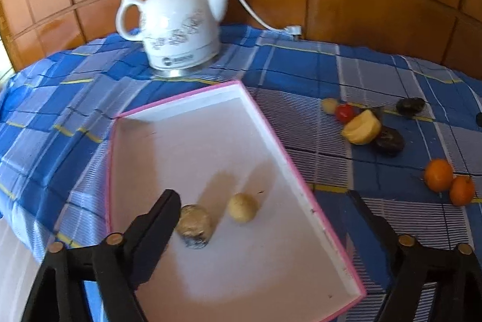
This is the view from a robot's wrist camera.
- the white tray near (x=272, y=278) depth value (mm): 166
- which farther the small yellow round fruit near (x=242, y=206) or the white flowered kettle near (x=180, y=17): white flowered kettle
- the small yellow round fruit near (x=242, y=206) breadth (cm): 3
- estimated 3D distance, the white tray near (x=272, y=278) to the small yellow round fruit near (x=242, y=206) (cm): 7
